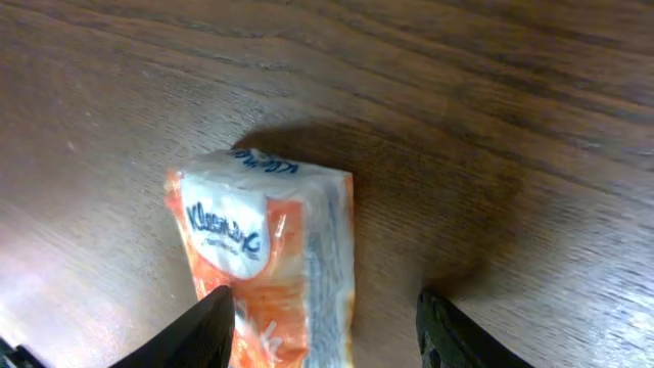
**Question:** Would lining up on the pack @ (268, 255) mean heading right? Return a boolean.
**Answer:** false

